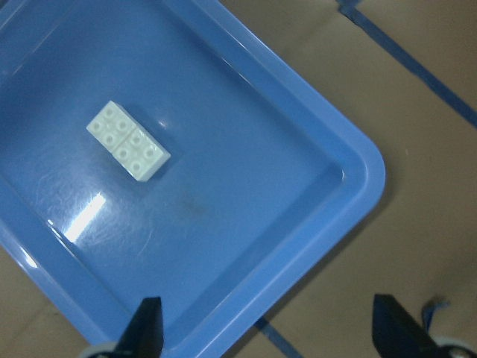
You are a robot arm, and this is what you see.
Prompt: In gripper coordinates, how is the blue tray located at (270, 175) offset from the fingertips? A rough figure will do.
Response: It's 1 cm right, 5 cm up and 13 cm forward.

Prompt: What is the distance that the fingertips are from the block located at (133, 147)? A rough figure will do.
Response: I'd put it at 18 cm.

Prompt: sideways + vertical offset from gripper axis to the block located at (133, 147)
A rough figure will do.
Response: To center the block located at (133, 147) on the tool axis, the gripper moves 10 cm left and 7 cm up.

